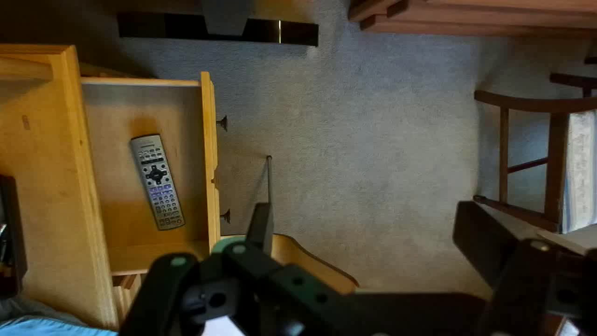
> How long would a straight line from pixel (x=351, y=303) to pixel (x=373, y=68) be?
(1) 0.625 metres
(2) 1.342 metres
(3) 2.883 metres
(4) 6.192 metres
(2)
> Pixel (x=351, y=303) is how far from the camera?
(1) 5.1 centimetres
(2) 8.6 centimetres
(2)
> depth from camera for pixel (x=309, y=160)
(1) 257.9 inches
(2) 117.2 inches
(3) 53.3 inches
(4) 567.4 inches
(3)
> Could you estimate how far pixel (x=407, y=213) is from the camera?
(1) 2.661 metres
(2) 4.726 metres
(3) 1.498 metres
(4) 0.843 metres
(3)
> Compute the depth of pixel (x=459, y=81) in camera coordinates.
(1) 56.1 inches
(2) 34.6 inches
(1)
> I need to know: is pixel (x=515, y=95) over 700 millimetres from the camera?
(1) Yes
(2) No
(1)
